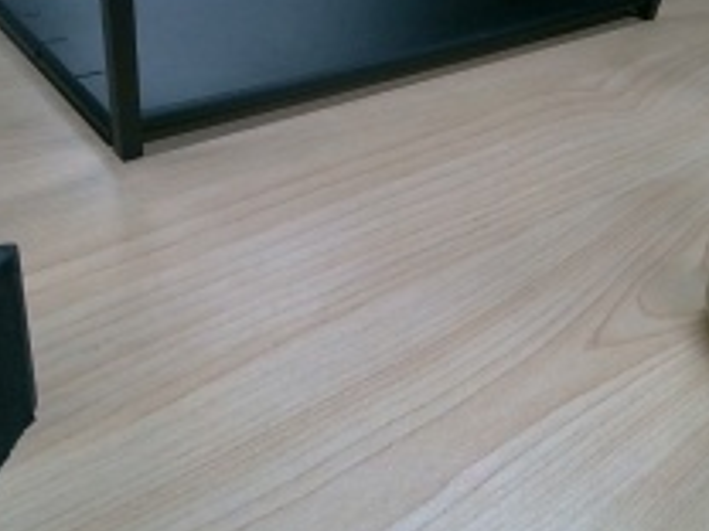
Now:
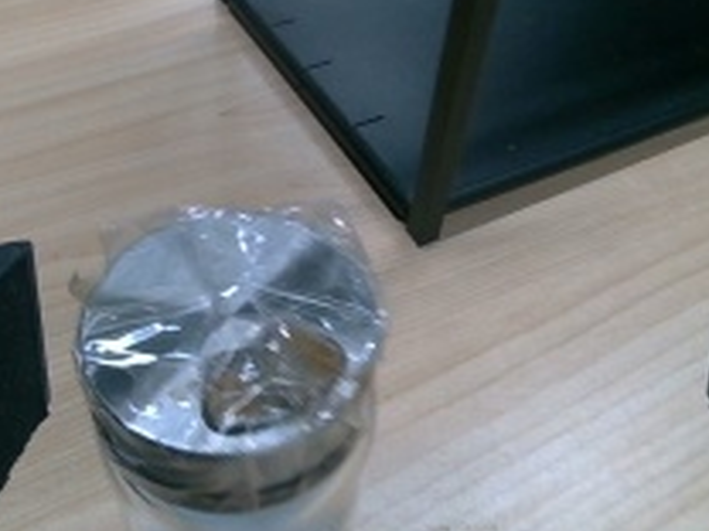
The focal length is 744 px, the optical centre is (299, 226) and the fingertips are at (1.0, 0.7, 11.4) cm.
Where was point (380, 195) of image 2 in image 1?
[95, 129]
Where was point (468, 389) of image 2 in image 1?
[146, 251]
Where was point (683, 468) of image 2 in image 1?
[332, 293]
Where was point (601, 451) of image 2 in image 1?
[260, 286]
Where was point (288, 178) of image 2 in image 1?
[11, 121]
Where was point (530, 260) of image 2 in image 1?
[224, 166]
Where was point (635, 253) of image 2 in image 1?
[323, 159]
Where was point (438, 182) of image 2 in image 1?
[125, 90]
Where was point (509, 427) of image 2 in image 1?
[176, 275]
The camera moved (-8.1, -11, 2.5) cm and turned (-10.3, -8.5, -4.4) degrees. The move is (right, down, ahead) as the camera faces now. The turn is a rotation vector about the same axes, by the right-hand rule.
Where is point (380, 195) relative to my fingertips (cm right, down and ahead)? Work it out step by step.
Same point in image 1: (95, 129)
Lens distortion: small
With the camera's turn undone = (95, 129) rotated by (10.3, 8.5, 4.4) degrees = (217, -19)
Shift in y = -19 − 195 = -214 px
Pixels from centre = -19 − 226 = -245 px
Depth = (focal length × move down − pixels from centre × move ahead) ÷ shift = (744 × (-11) − (-245) × 2.5) ÷ (-214) = (-8184 − (-612.5)) ÷ (-214) = -7571.5 ÷ (-214) = 35.4 cm
Right of the camera = (x − centre x) × depth ÷ focal length = (380 − 299) × 35.4 ÷ 744 = 3.9 cm
Down from the camera = (y − centre y) × depth ÷ focal length = (195 − 226) × 35.4 ÷ 744 = -1.5 cm
Offset = (right, down, depth) − fingertips = (3.9, -1.5, 35.4) − (1.0, 0.7, 11.4) = (2.9, -2.2, 24.0) cm
Between the fingers? no
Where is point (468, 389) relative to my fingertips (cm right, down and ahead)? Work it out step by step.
Same point in image 1: (146, 251)
Lens distortion: small
With the camera's turn undone = (146, 251) rotated by (10.3, 8.5, 4.4) degrees = (261, 110)
Shift in y = 110 − 389 = -279 px
Pixels from centre = 110 − 226 = -116 px
Depth = (focal length × move down − pixels from centre × move ahead) ÷ shift = (744 × (-11) − (-116) × 2.5) ÷ (-279) = (-8184 − (-290)) ÷ (-279) = -7894 ÷ (-279) = 28.3 cm
Right of the camera = (x − centre x) × depth ÷ focal length = (468 − 299) × 28.3 ÷ 744 = 6.4 cm
Down from the camera = (y − centre y) × depth ÷ focal length = (389 − 226) × 28.3 ÷ 744 = 6.2 cm
Offset = (right, down, depth) − fingertips = (6.4, 6.2, 28.3) − (1.0, 0.7, 11.4) = (5.4, 5.5, 16.9) cm
Between the fingers? no
